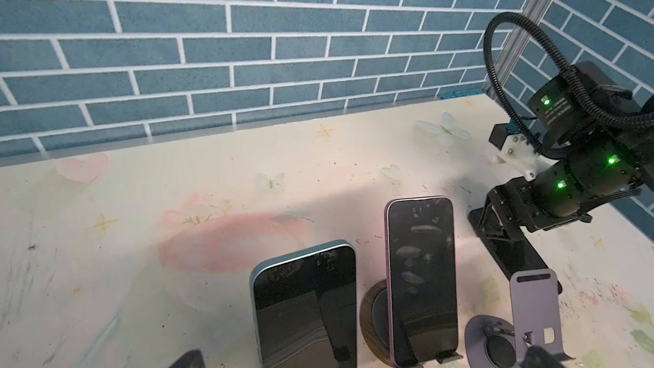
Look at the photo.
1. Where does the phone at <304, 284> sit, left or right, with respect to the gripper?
left
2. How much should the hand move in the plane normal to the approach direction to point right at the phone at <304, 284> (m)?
left: 0.037 metres, down: 0.065 metres
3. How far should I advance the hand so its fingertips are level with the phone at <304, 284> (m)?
0.090 metres
